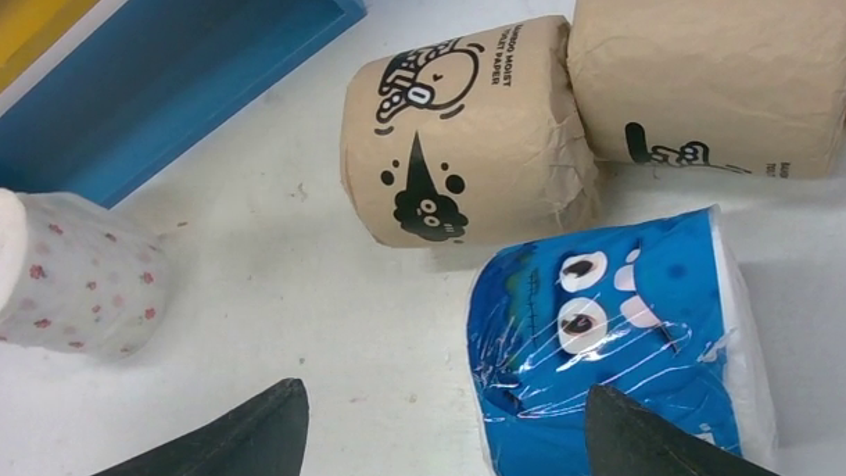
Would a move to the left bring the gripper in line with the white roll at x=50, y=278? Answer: yes
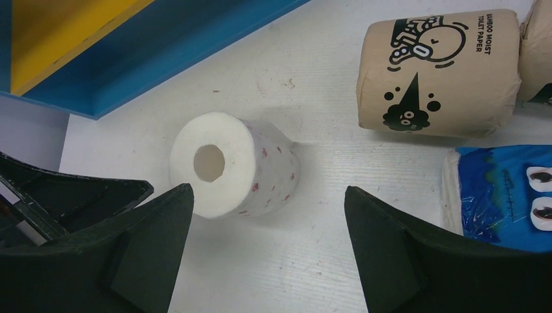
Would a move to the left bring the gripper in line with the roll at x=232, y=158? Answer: yes
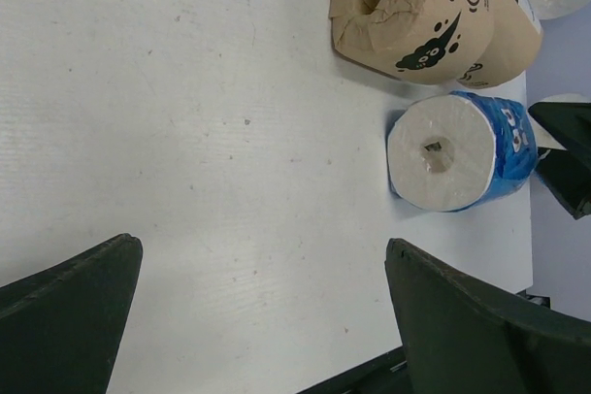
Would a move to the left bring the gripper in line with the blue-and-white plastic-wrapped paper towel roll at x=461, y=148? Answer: no
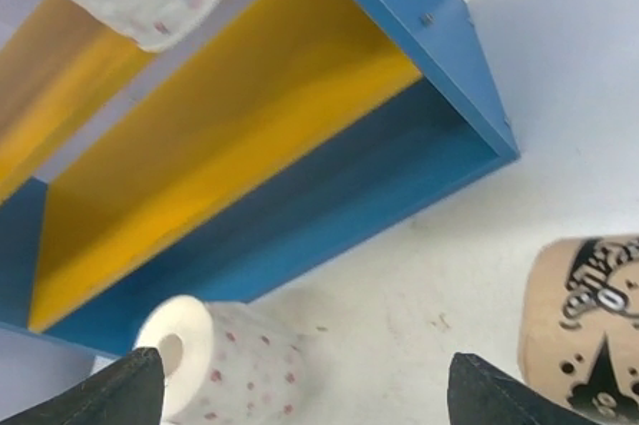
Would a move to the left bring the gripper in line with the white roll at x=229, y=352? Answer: yes
